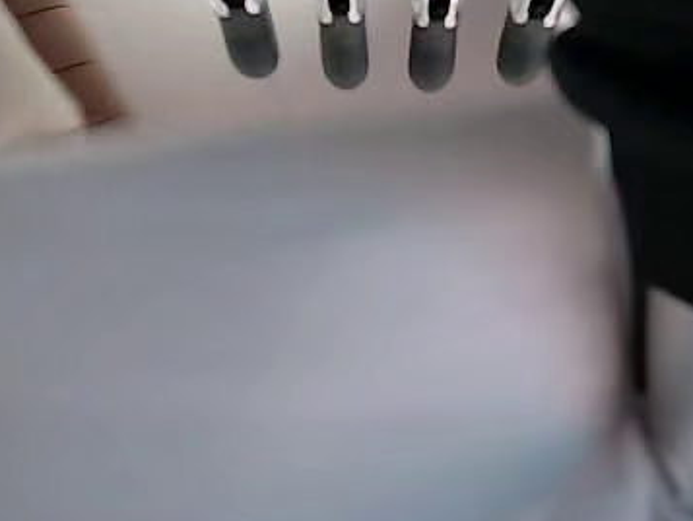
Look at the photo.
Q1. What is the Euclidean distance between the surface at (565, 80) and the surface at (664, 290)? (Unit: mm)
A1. That's roughly 32 millimeters.

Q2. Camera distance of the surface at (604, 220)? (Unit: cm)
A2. About 9.4 centimeters.

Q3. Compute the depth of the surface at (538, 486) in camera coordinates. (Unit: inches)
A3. 3.8 inches.

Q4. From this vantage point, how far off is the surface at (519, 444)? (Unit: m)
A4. I'd estimate 0.095 meters.

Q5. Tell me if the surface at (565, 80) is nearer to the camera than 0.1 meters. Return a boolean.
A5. True

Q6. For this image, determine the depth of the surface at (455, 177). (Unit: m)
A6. About 0.097 meters.

